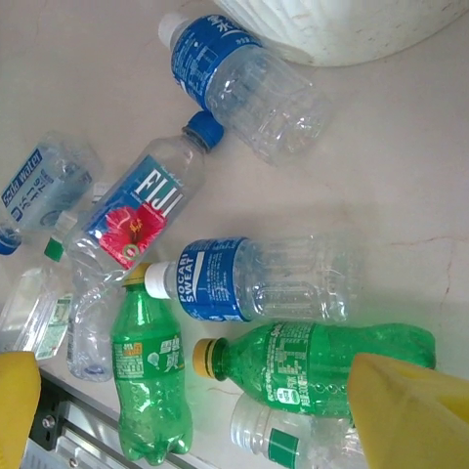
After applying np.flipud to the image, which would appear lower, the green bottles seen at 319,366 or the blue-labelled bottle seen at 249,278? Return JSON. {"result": "the blue-labelled bottle"}
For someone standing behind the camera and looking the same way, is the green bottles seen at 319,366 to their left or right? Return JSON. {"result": "right"}
